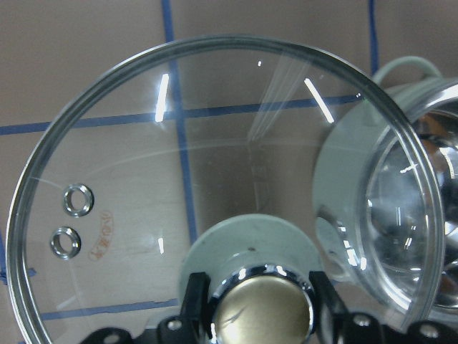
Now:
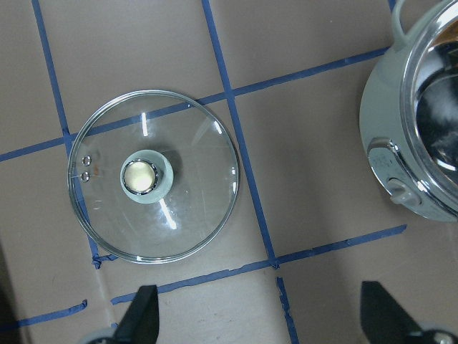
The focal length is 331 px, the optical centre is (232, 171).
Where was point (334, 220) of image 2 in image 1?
hidden
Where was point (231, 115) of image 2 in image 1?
[178, 139]
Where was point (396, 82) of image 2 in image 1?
[358, 163]
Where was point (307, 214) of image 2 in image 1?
hidden
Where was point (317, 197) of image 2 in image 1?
hidden
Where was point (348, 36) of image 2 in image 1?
[322, 75]
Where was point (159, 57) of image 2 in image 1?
[101, 54]
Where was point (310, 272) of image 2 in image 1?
hidden
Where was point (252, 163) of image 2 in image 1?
[193, 196]
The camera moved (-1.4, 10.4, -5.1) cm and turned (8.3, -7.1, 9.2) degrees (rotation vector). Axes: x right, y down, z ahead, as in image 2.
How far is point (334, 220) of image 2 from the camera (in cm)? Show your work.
Match in image 1: hidden, so can't triangulate
Depth ≈ 44.6 cm
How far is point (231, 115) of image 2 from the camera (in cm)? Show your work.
Match in image 1: (178, 139)
Lens distortion: small
With the camera's turn undone = (178, 139) rotated by (-8.3, 7.1, -9.2) degrees = (219, 193)
Parallax in y = 193 − 115 = 78 px
Pixels from centre = 193 − 171 = 22 px
Depth = (focal length × move down − pixels from centre × move ahead) ÷ parallax = (331 × 10.4 − 22 × (-5.1)) ÷ 78 = (3442.4 − (-112.2)) ÷ 78 = 3554.6 ÷ 78 = 45.6 cm
